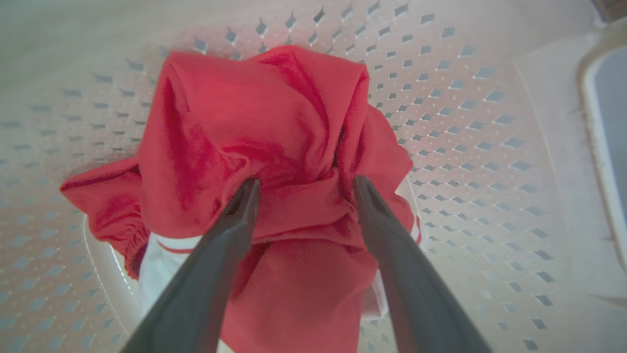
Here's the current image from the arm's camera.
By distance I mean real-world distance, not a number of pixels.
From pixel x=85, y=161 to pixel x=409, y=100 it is 8 inches.
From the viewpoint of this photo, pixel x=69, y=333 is 5 inches away.
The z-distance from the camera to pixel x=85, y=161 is 5 inches.
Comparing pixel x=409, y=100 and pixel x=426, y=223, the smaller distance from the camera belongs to pixel x=409, y=100.
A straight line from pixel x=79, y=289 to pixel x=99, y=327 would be 1 inch long.
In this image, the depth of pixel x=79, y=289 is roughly 6 inches.
